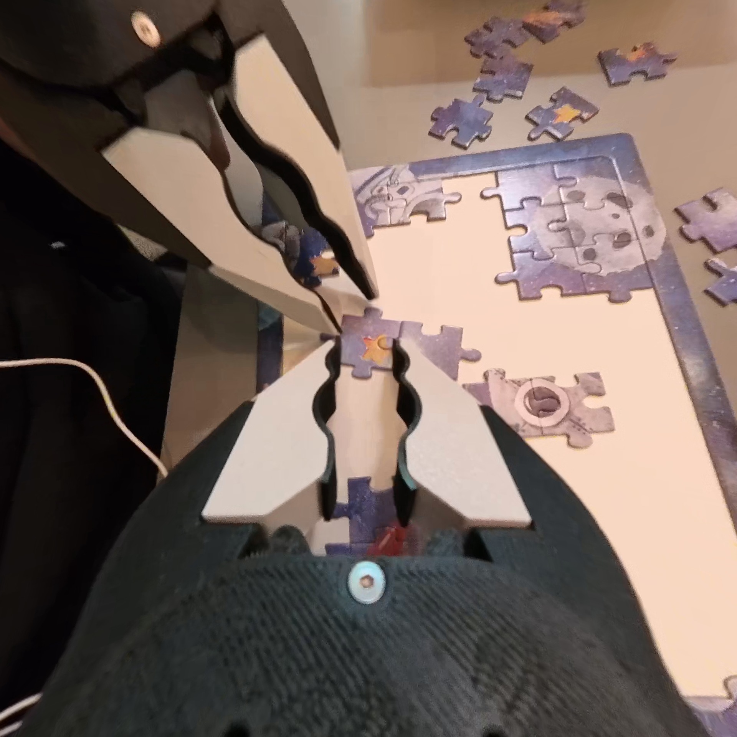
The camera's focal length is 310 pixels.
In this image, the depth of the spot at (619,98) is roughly 18.4 centimeters.
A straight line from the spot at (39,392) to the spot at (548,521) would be 20.6 centimeters long.
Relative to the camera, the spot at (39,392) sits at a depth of 14.3 centimeters.
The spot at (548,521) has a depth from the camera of 6.3 centimeters.
